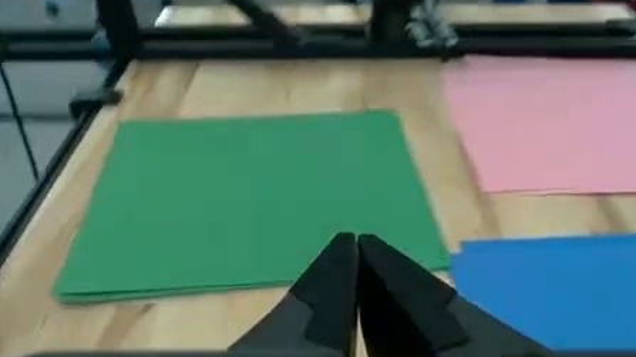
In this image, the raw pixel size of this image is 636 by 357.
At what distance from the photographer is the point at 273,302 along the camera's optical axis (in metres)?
0.35

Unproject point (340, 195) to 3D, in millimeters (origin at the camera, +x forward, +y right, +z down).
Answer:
(430, 21, 16)

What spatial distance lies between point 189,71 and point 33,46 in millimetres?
258

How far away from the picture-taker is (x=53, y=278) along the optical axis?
0.36 meters

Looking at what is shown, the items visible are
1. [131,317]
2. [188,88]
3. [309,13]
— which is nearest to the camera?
[131,317]

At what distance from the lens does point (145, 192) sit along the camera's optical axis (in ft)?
1.43

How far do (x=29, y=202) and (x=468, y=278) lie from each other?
398mm

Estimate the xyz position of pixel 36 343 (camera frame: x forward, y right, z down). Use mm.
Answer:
(323, -200, 117)

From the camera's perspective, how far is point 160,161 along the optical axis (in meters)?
0.47

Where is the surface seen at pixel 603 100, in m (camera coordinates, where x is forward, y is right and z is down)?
(0.538, 0.335, -0.092)

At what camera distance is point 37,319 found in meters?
0.34

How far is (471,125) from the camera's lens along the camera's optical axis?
19.94 inches

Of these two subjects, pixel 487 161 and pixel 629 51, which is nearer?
pixel 487 161

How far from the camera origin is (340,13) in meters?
0.72

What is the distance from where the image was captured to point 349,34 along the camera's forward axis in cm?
65.0

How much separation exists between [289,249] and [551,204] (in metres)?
0.24

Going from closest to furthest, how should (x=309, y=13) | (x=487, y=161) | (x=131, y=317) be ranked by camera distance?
(x=131, y=317) < (x=487, y=161) < (x=309, y=13)

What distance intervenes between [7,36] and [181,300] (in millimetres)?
585

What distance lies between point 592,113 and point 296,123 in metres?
0.34

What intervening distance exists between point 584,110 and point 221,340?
18.27 inches

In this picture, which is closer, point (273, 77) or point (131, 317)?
point (131, 317)

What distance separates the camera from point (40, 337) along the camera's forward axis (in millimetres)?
326
